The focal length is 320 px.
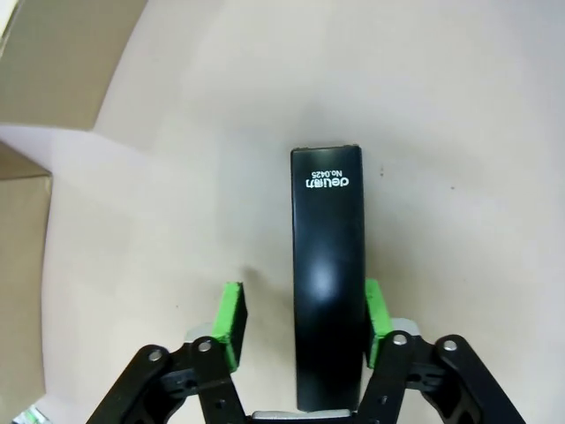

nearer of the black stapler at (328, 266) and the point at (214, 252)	The black stapler at (328, 266).
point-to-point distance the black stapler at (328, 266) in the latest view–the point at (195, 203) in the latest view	0.084 metres.
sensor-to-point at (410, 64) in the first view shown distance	0.138 metres.
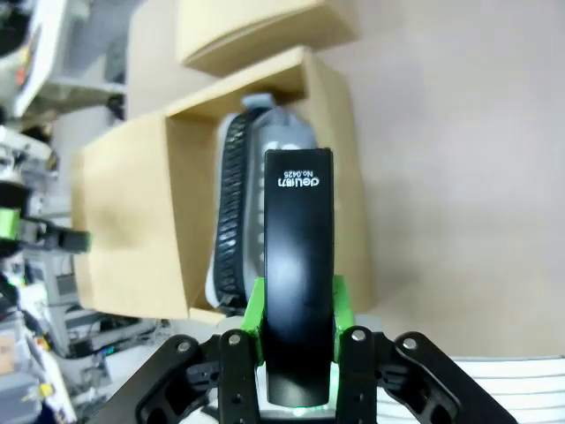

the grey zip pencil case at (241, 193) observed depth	0.271 metres.
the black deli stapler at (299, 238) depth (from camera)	0.117 metres.
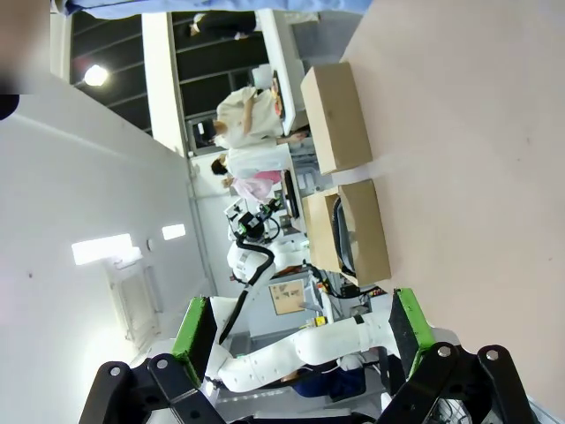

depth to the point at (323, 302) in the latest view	2.676 metres.
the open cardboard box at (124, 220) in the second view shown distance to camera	0.361 metres.
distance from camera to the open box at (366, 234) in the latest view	0.721 metres.
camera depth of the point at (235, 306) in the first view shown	0.126 metres.
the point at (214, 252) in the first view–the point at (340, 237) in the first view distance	0.078 metres.
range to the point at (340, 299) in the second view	0.123 metres.
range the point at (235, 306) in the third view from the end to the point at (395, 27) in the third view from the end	0.153 metres.
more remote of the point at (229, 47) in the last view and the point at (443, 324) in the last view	The point at (229, 47) in the last view.
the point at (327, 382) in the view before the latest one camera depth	0.116 metres.
